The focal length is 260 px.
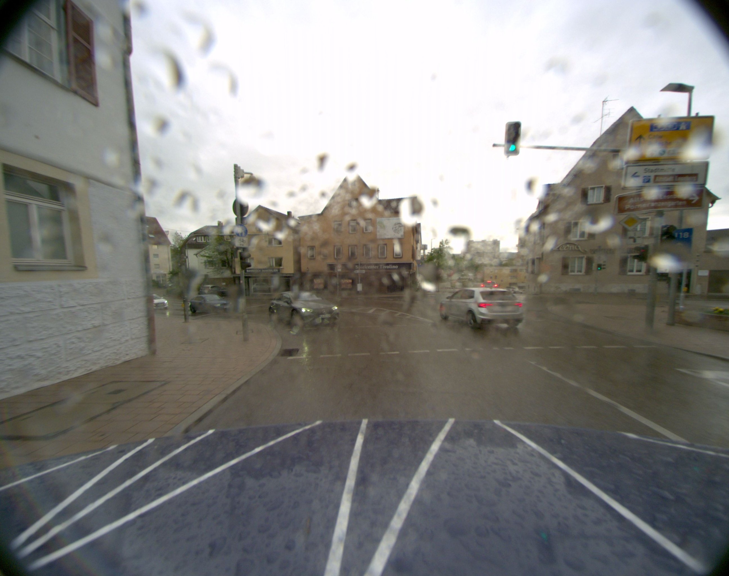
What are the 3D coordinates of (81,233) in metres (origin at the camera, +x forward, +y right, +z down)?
(4.56, -5.07, -1.02)

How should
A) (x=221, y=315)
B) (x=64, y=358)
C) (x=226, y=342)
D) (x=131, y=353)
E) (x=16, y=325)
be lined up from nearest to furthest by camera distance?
(x=16, y=325)
(x=64, y=358)
(x=131, y=353)
(x=226, y=342)
(x=221, y=315)

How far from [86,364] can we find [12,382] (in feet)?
3.24

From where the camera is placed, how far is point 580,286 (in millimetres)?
23844

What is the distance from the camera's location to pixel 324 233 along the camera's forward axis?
30755 mm

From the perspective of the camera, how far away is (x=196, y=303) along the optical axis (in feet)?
68.4

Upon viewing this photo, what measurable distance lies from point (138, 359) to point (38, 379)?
68.8 inches

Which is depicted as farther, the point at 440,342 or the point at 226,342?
the point at 226,342

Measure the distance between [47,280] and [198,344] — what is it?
15.2ft

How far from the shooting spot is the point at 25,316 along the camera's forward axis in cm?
381

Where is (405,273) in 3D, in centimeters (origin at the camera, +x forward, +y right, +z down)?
(2910, 451, -196)

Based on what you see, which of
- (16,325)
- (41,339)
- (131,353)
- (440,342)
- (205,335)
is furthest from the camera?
(205,335)

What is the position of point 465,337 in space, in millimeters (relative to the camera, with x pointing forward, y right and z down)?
(8135, 3148, 1485)

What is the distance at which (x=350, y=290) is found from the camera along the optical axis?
3081 cm

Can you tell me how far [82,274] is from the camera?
459cm

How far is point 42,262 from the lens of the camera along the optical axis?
423 centimetres

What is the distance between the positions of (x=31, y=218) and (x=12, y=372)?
2.36 metres

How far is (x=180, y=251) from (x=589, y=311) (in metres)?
22.8

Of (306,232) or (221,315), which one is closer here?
(221,315)

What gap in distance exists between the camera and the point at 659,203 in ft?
24.9

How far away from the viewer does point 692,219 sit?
20.9m

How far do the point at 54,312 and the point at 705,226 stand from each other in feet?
121
